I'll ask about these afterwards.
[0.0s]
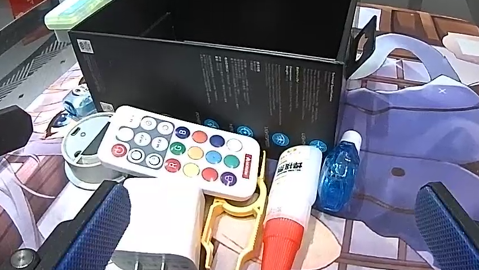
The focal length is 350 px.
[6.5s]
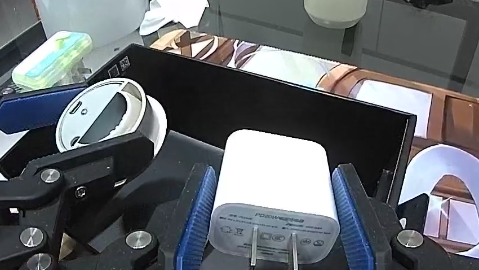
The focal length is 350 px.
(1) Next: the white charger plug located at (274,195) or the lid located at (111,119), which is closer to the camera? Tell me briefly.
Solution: The white charger plug, it seems.
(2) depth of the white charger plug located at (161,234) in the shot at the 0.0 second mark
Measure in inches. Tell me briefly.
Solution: 5.4 inches from the camera.
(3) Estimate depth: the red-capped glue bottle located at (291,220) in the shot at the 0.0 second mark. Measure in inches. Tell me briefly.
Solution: Around 6.0 inches.
